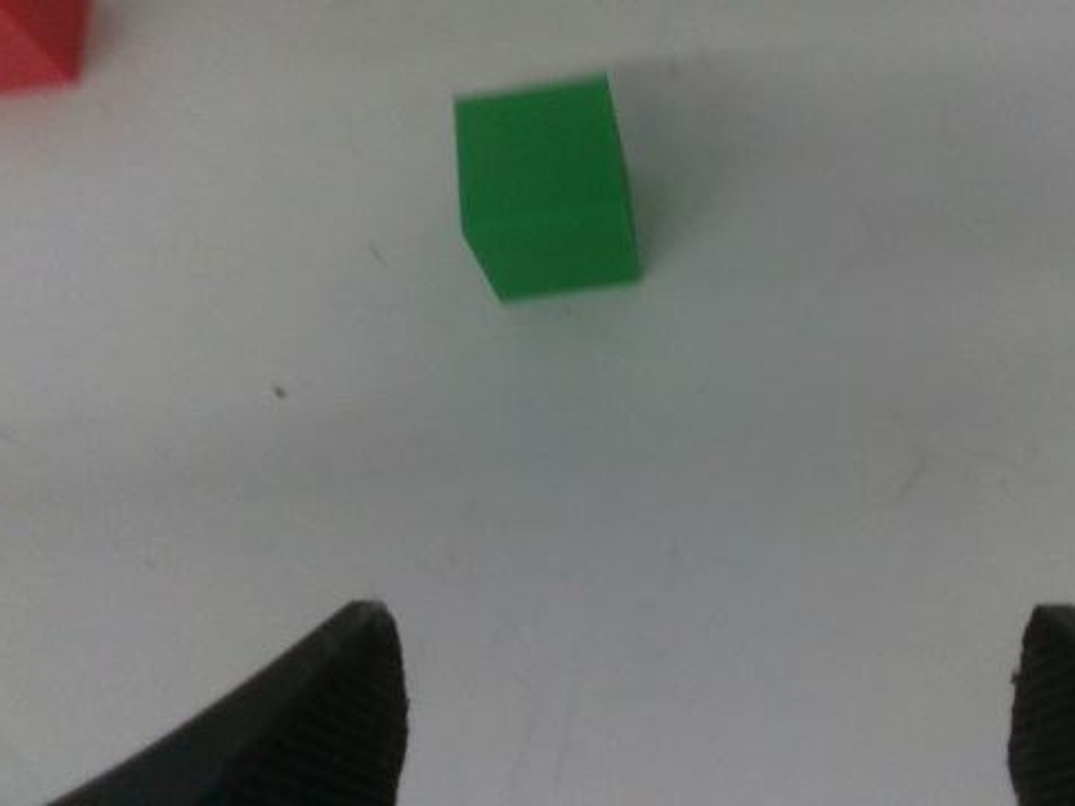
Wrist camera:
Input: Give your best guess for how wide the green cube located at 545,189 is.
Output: approximately 5.3cm
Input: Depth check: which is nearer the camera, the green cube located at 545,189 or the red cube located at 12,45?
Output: the green cube
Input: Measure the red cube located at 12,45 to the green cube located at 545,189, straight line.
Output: approximately 23.0cm
